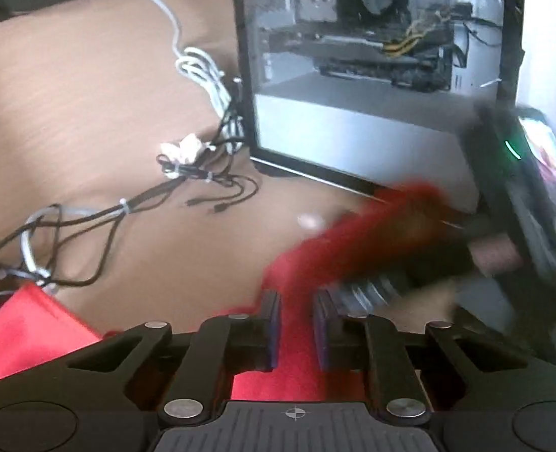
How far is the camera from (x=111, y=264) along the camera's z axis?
40.1cm

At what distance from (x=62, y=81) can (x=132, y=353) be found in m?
0.41

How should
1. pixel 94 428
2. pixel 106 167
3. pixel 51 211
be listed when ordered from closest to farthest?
pixel 94 428, pixel 51 211, pixel 106 167

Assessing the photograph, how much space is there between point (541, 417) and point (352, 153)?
411 millimetres

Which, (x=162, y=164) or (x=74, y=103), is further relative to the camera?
(x=162, y=164)

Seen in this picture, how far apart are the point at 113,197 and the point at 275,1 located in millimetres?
321

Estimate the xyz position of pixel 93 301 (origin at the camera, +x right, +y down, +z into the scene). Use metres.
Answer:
(-0.191, 0.079, 0.356)

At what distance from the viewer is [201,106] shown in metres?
0.53

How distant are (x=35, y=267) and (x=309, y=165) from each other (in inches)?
13.81

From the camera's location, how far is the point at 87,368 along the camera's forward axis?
0.250ft

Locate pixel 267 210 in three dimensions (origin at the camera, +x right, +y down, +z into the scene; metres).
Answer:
(-0.013, -0.019, 0.471)

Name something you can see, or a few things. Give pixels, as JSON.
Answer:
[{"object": "red fleece garment", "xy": [293, 358]}]

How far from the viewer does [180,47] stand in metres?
0.47

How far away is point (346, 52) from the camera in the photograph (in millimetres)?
385

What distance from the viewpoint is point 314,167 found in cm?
48.6

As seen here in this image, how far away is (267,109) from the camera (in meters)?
0.49

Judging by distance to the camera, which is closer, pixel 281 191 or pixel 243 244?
pixel 243 244

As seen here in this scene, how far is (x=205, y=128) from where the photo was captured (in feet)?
1.81
